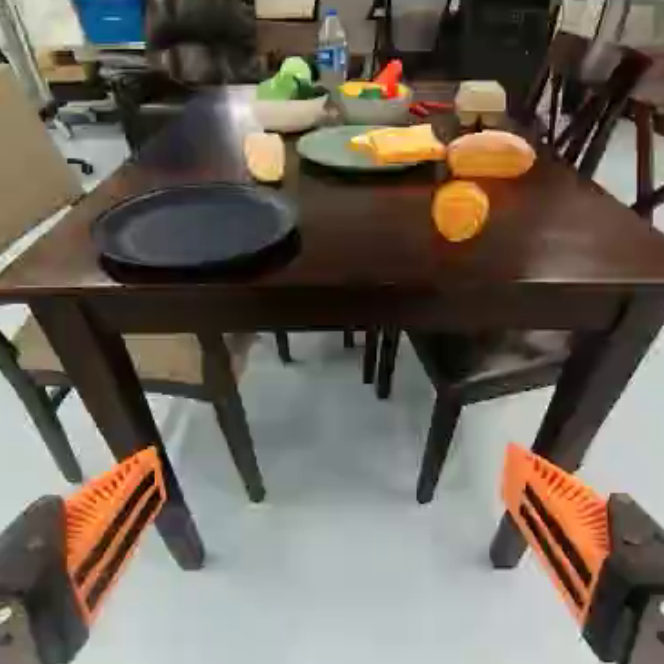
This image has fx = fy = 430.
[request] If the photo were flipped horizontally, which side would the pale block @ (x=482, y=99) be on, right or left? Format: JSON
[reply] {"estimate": "left"}
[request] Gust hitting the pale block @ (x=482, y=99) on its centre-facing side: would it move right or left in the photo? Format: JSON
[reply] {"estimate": "right"}
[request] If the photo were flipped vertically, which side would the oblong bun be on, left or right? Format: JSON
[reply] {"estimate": "right"}
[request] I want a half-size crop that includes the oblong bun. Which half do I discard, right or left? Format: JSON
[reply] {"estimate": "left"}
